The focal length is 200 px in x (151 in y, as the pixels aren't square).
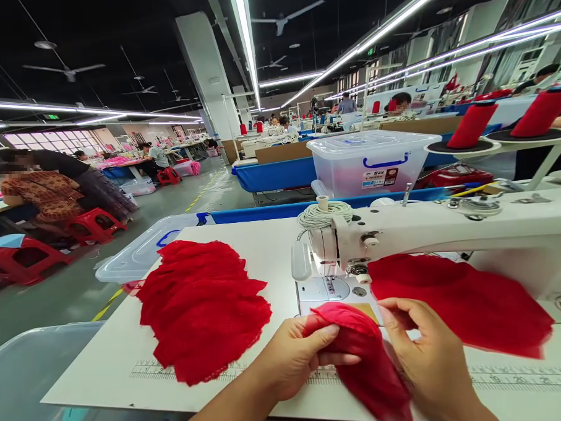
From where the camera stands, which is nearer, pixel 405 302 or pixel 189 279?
pixel 405 302

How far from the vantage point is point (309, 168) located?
6.422 feet

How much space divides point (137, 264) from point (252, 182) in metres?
1.254

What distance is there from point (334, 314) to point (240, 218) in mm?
636

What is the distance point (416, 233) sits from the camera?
272 millimetres

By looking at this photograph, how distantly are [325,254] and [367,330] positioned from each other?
12.6 centimetres

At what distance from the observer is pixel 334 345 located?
10.07 inches

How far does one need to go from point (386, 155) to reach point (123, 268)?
1.193 metres

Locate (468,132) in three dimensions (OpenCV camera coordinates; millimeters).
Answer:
(393, -219, 462)

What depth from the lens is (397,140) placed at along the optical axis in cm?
86.9

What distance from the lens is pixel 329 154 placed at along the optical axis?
2.930ft

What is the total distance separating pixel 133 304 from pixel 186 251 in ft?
0.591

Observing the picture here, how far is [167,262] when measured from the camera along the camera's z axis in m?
0.391

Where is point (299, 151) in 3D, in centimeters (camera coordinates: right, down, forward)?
(16.3, -71.7, 182.4)

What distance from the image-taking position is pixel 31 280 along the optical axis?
172.3 centimetres

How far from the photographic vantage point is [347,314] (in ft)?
0.871

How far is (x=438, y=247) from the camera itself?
0.981 feet

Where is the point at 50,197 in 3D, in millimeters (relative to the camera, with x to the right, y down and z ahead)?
(-2822, -222, 2138)

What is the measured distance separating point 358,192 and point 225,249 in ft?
2.414

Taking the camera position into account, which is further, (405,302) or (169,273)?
(169,273)
